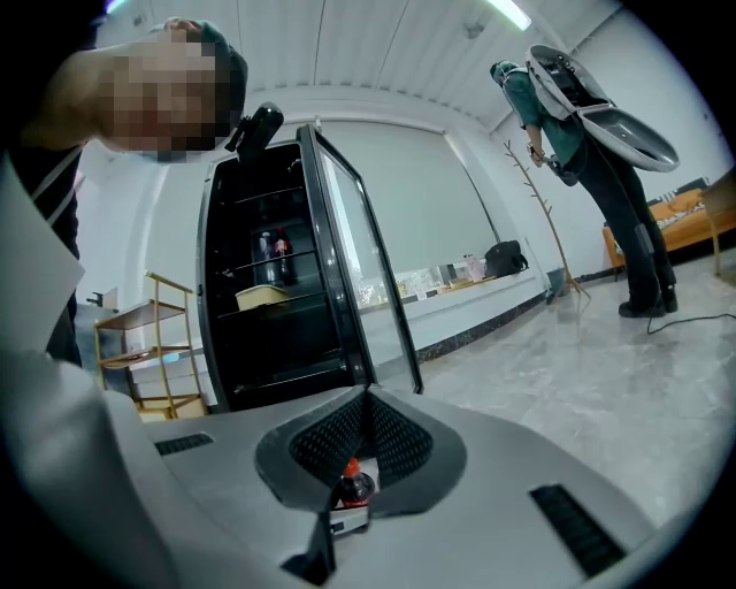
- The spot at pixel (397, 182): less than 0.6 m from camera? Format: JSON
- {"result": false}
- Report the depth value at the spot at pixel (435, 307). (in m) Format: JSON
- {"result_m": 1.05}
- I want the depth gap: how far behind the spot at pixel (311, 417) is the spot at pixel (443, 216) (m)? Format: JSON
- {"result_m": 1.43}
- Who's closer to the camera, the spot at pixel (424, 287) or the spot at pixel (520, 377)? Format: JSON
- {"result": "spot at pixel (520, 377)"}
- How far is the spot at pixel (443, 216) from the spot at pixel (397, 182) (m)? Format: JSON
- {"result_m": 0.55}
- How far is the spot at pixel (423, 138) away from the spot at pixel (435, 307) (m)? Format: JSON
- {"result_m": 2.21}
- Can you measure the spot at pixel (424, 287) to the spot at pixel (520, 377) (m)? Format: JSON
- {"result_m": 0.97}
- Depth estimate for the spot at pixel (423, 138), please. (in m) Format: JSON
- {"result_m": 1.71}
